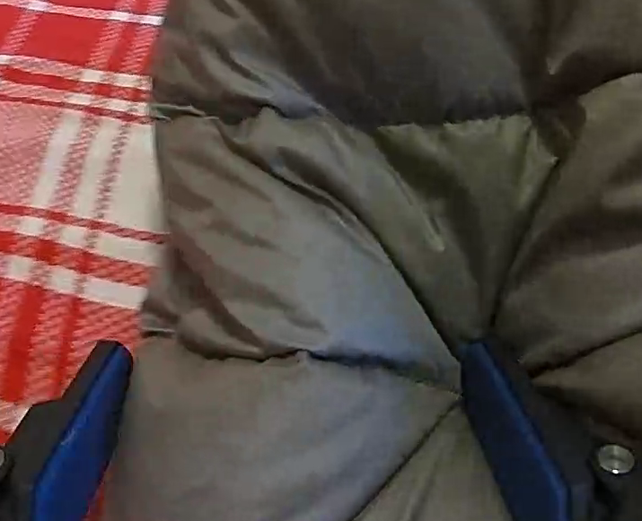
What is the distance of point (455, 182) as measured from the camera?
11.0cm

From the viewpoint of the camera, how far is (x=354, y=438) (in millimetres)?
93

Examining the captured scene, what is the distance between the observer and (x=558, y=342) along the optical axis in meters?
0.097

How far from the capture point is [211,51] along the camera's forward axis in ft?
0.353

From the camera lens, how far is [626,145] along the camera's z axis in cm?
8.8

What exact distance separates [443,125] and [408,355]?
0.156 feet

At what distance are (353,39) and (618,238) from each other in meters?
0.065

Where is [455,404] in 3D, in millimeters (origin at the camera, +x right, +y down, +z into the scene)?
(27, 29, 107)

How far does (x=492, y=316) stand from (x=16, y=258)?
0.414 feet

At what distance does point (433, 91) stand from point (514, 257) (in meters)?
0.038

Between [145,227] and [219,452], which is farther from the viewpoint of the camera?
[145,227]

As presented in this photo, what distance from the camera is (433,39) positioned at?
0.105 meters

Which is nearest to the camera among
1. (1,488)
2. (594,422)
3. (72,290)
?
(1,488)

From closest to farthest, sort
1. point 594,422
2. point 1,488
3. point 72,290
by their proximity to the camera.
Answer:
1. point 1,488
2. point 594,422
3. point 72,290

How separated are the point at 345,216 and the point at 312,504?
0.180 feet

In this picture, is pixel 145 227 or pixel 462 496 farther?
pixel 145 227

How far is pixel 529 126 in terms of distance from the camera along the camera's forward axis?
111 mm

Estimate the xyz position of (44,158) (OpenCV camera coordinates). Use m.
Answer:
(-0.089, -0.031, 0.160)

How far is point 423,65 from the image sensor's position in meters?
0.106

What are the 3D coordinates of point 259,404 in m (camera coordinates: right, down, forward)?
(-0.010, 0.025, 0.093)

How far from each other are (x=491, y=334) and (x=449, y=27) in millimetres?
64

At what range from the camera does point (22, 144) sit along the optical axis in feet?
0.527

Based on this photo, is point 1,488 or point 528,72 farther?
point 528,72
